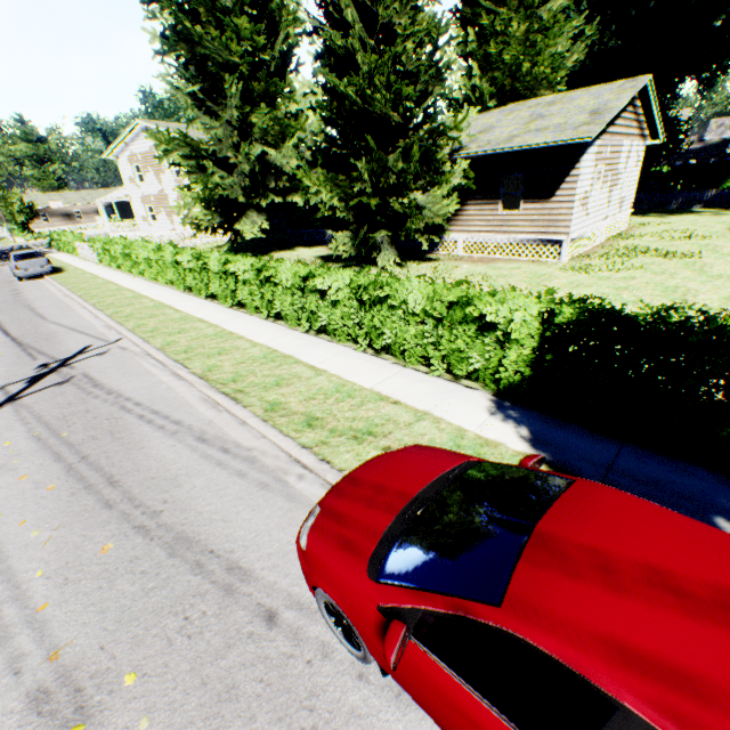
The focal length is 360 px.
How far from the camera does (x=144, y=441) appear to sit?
634 cm

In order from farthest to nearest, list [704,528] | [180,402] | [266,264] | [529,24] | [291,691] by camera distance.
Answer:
[529,24], [266,264], [180,402], [291,691], [704,528]

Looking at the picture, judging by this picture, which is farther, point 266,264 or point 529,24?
point 529,24

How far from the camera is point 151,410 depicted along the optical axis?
730cm

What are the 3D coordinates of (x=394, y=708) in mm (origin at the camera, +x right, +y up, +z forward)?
(228, -2700, 2865)

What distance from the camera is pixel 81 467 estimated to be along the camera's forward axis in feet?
19.2

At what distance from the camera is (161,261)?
16969mm

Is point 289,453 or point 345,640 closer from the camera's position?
point 345,640

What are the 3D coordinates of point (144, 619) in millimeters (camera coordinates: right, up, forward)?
(-2191, -2530, 3623)

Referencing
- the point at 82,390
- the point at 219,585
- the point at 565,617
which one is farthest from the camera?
the point at 82,390

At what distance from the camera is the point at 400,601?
243 cm

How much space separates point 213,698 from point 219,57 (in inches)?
988

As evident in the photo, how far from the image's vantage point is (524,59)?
17250 mm

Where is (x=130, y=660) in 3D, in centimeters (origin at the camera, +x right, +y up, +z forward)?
(-212, -268, 331)

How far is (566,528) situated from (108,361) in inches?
438

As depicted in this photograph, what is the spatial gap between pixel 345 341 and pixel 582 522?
7.28m

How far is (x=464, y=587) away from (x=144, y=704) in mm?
2926

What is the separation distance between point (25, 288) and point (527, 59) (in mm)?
29482

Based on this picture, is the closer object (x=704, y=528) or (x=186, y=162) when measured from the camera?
(x=704, y=528)

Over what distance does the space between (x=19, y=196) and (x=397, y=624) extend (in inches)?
2908

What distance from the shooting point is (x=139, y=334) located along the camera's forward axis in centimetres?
1121

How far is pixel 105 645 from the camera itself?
11.3 feet

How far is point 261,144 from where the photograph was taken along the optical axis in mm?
20719
